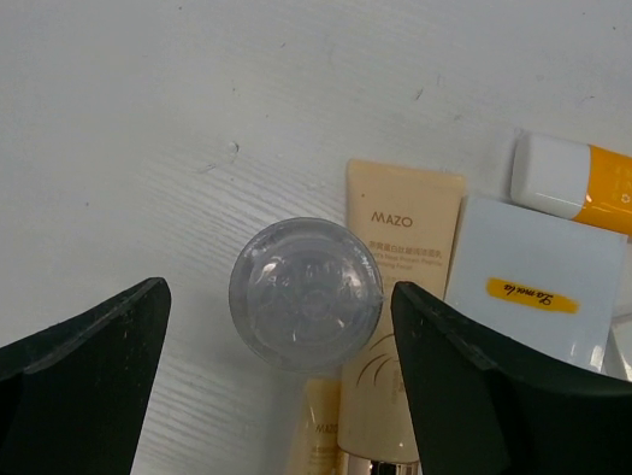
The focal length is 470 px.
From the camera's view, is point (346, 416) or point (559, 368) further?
point (346, 416)

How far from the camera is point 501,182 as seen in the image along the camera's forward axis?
0.718 feet

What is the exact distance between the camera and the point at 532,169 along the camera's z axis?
208 millimetres

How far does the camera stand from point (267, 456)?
0.672ft

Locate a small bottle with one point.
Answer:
(305, 310)

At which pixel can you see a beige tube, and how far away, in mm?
[401,253], 200 mm

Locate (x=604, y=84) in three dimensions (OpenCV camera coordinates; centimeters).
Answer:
(13.9, -7.3, 23.0)

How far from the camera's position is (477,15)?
22.9 centimetres

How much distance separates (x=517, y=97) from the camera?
0.23m

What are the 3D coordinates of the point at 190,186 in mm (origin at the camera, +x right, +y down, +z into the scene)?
(-57, -23, 213)

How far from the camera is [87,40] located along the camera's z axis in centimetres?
21.6

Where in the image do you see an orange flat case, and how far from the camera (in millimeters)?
(627,187), 208 millimeters

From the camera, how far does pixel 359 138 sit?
21.9 cm

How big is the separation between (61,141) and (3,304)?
0.256ft

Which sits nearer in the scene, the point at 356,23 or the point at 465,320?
the point at 465,320

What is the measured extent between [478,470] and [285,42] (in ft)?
0.65

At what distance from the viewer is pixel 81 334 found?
0.10 metres

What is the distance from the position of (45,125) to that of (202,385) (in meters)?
0.14

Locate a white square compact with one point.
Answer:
(531, 295)

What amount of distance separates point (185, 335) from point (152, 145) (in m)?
0.09

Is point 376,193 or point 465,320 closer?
point 465,320

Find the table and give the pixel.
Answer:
[159, 84]
